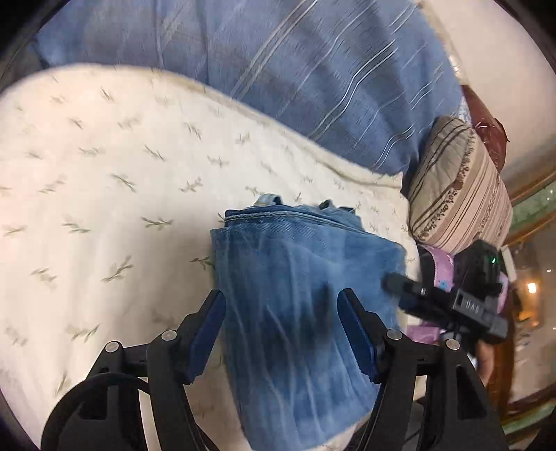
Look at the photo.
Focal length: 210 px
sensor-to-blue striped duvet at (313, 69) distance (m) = 0.313
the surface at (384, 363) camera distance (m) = 0.064
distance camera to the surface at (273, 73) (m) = 0.305
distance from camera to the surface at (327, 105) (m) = 0.372
